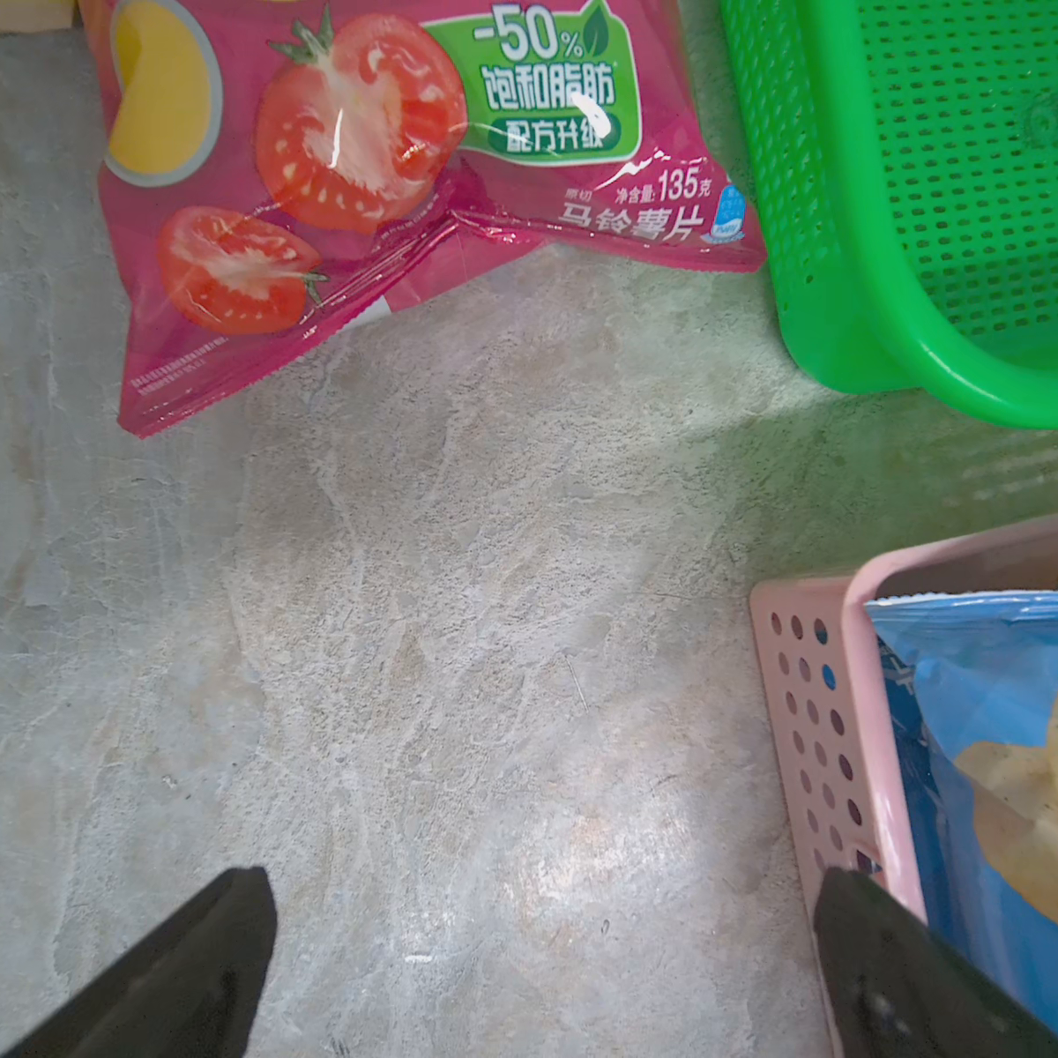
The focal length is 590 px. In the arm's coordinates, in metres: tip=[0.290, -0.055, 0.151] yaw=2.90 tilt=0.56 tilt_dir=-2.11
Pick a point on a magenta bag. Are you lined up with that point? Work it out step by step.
Magenta bag: at (350, 152)
Going straight down, the gripper lands at: (485, 711)
Gap right in the picture ≈ -0.041 m
Gap up in the picture ≈ 0.146 m
Picture right, in the arm's axes = (cos(yaw), sin(yaw)) = (cos(2.90), sin(2.90)) = (-0.971, 0.239)
Picture up, in the arm's axes = (-sin(yaw), cos(yaw)) = (-0.239, -0.971)
Move = gap right * picture right + gap up * picture up = -0.041 * (-0.971, 0.239) + 0.146 * (-0.239, -0.971) = (0.005, -0.152) m
Target = tip + move = (0.290, -0.055) + (0.005, -0.152) = (0.295, -0.207) m
Length of the move = sqrt(0.005^2 + (-0.152)^2) = 0.152 m
Lined up (within 0.02 m)? 0.152 >= 0.02, so no
